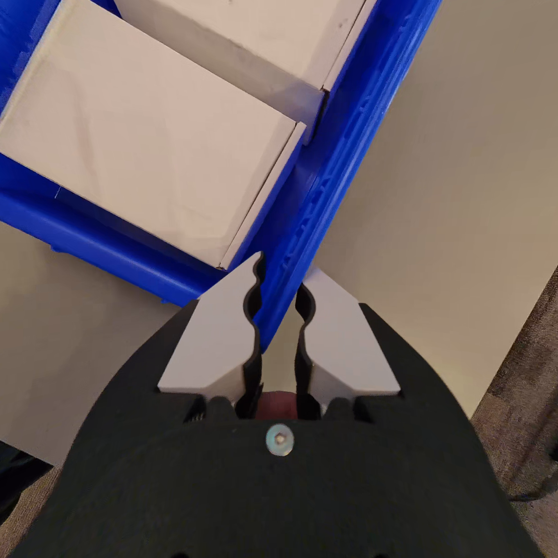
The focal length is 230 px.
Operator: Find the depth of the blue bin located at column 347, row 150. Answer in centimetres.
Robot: 11.2
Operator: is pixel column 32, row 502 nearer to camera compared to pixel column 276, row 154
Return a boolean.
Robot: false
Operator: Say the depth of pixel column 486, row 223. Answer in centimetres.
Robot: 20.8
